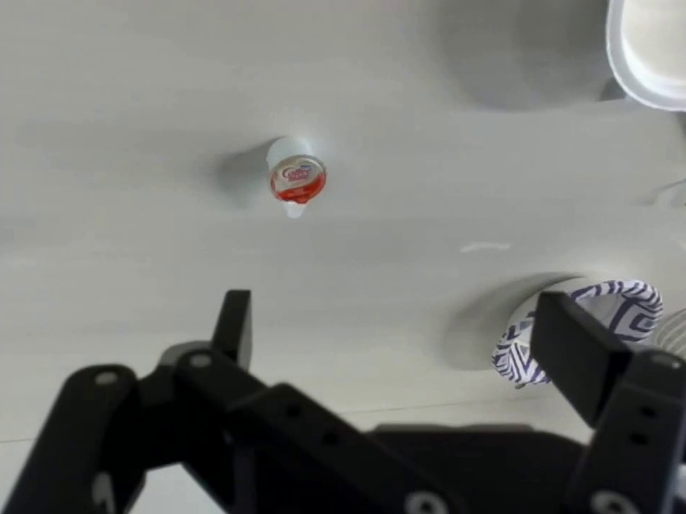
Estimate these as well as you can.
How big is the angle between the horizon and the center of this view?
42°
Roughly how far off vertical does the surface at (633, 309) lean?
75°
